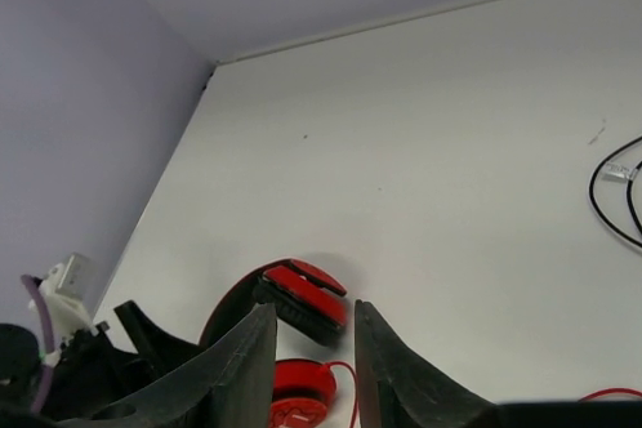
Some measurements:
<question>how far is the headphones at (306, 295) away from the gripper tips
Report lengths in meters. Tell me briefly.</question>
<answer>0.277m.</answer>
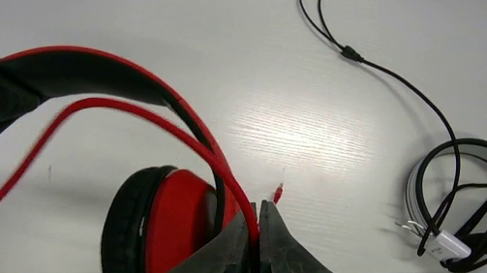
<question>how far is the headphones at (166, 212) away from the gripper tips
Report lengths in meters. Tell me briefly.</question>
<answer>0.049m.</answer>
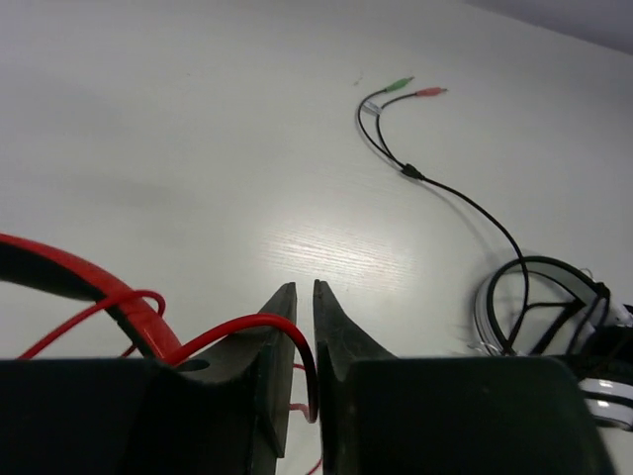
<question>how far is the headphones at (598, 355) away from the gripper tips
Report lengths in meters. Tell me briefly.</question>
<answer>0.355m.</answer>
